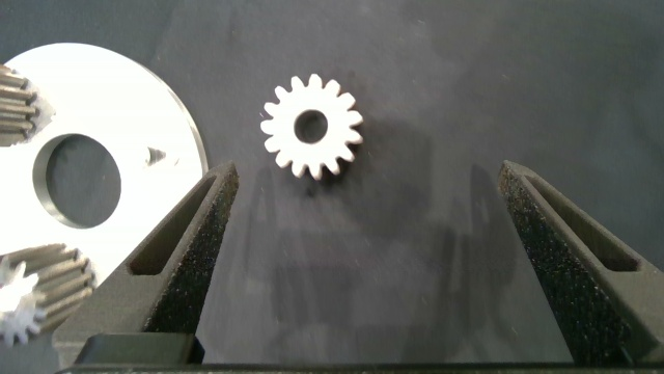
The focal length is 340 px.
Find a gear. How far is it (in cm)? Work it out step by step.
Position in the image: (314, 99)
Endpoints: (289, 163), (339, 86)
Apparent span = sqrt((339 - 289)^2 + (163 - 86)^2) = 92 px
Real span ≈ 3.8 cm
Distance = focal length * real span / apparent span = 340 * 3.8 / 92 = 14.0 cm
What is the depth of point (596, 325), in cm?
7.5
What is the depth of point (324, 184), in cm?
16.9
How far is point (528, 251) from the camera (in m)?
0.10
